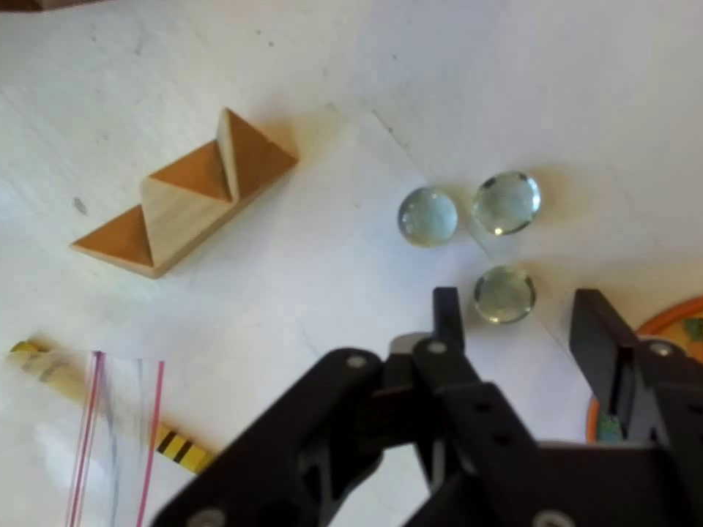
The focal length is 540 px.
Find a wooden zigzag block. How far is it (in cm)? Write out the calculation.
Position in the image: (198, 191)
Endpoints: (113, 263), (262, 134)
Apparent span = √((262 - 113)² + (263 - 134)²) = 197 px
Actual span ≈ 5.7 cm
Depth = focal length · actual span / apparent span = 540 · 5.7 / 197 = 15.6 cm
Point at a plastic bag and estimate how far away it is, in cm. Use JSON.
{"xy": [49, 410], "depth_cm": 19.3}
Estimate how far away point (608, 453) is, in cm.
9.4
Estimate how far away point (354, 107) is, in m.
0.157
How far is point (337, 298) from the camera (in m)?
0.175
